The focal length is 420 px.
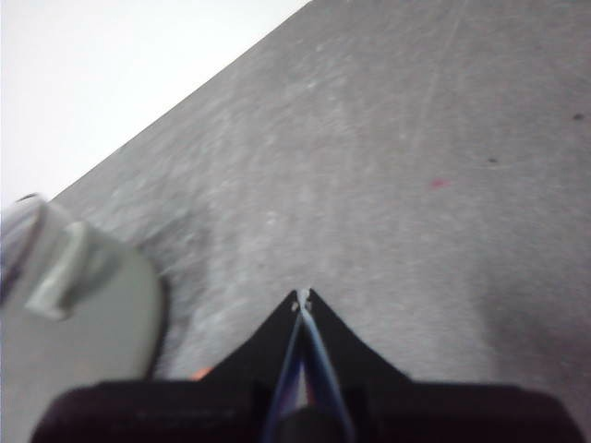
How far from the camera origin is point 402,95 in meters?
0.373

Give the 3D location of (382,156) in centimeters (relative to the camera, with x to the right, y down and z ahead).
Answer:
(6.5, -5.2, 33.9)

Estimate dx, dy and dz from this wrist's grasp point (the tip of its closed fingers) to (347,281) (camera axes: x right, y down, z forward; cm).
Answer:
(3.1, 1.7, 15.2)

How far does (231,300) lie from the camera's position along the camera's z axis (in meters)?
0.352

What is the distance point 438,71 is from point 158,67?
57.3 cm

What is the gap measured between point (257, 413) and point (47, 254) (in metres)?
0.301

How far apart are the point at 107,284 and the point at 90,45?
22.74 inches

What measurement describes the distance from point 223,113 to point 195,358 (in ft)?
1.309

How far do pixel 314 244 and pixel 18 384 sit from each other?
0.220 metres

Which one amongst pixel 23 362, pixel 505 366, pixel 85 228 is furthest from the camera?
pixel 85 228

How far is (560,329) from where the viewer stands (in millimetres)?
192

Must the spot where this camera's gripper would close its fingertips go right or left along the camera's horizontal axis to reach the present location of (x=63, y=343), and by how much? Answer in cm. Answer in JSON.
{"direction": "left", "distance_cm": 16.5}

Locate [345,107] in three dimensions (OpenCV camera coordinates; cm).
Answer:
(4.3, -11.4, 42.0)

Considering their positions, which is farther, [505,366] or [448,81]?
[448,81]

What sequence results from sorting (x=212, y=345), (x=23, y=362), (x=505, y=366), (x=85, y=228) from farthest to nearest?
(x=212, y=345), (x=85, y=228), (x=23, y=362), (x=505, y=366)

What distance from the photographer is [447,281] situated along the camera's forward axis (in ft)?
0.788

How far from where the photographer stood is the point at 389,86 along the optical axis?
39.5 cm

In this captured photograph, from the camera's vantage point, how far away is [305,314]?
110 millimetres

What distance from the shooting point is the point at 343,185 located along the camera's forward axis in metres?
0.348

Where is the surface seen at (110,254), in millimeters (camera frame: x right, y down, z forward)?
(-163, 29, 354)

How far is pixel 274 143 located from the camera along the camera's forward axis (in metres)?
0.469

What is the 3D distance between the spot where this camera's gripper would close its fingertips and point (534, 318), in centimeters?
13.2

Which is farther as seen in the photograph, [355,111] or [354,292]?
[355,111]

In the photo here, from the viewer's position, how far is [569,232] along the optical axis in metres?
0.214

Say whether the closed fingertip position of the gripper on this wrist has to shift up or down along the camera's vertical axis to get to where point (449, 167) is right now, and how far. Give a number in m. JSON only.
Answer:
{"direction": "up", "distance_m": 0.062}

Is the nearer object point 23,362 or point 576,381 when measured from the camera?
point 576,381

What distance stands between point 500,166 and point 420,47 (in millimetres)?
190
